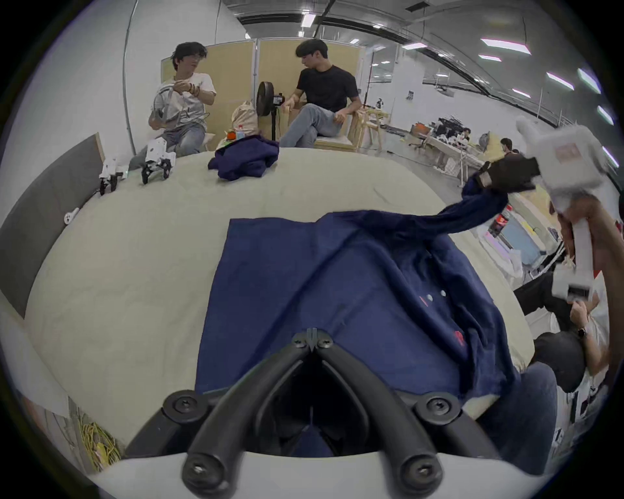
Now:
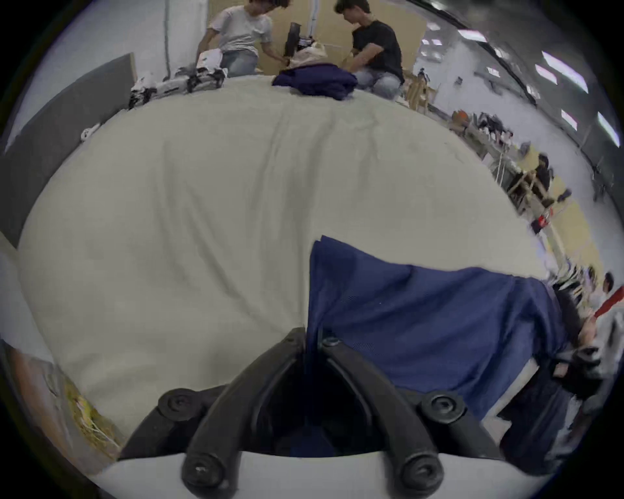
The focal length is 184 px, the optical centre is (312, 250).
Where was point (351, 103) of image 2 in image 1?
[271, 175]
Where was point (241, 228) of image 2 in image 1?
[163, 334]
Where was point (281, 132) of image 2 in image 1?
[191, 245]
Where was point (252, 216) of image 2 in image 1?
[168, 326]
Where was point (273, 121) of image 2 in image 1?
[189, 230]
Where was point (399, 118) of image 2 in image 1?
[317, 175]
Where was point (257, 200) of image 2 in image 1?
[170, 315]
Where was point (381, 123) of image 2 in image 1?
[287, 196]
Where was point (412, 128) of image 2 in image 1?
[327, 183]
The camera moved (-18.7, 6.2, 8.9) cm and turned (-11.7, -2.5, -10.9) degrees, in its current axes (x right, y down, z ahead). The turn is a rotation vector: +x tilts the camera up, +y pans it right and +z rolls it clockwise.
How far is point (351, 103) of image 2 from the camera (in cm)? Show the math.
Match in image 1: (271, 175)
Lens distortion: too large to triangulate
Estimated depth ≈ 45.1 cm
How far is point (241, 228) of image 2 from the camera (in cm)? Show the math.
Match in image 1: (163, 334)
Lens distortion: too large to triangulate
Estimated depth ≈ 15.7 cm
